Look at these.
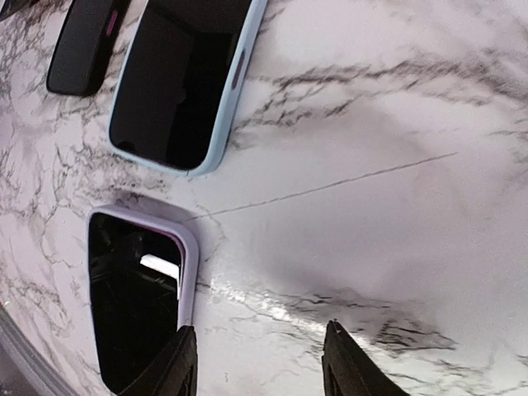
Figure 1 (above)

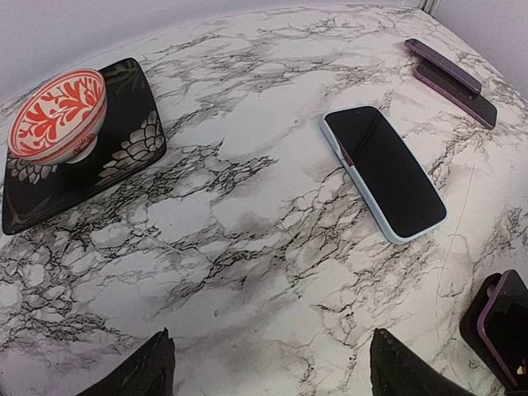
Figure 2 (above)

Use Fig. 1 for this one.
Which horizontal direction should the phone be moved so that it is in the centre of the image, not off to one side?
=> right
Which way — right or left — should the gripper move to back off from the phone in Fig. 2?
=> left
